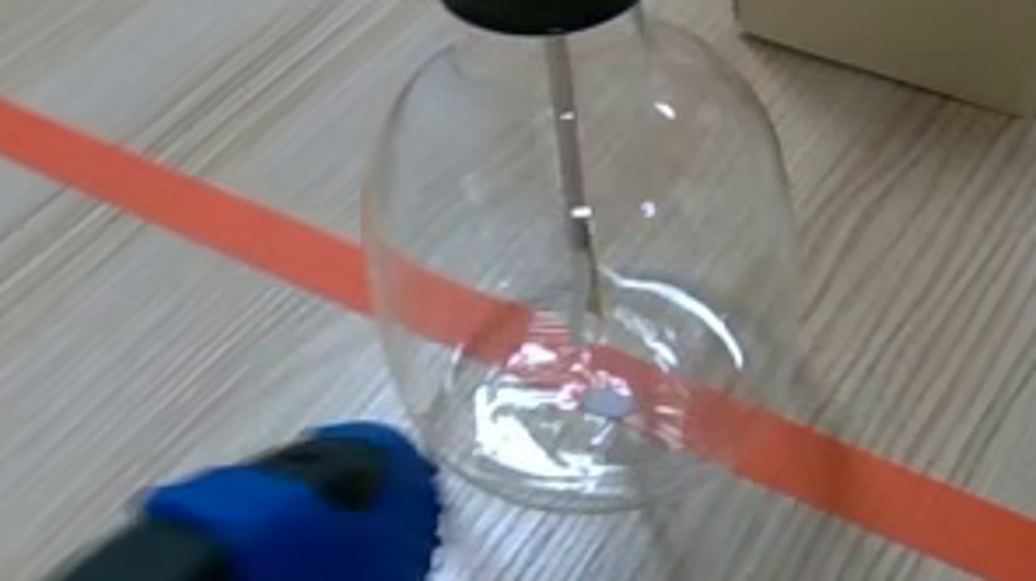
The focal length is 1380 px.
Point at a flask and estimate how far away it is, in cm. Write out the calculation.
Pixel: (575, 190)
Edges: (385, 131), (746, 86)
Apparent size = √((746 - 385)² + (131 - 86)²) = 364 px
Actual size ≈ 7.3 cm
Distance = focal length × actual size / apparent size = 1380 × 7.3 / 364 = 27.7 cm
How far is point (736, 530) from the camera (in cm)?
31.0
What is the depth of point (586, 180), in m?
0.26
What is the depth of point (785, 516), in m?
0.31
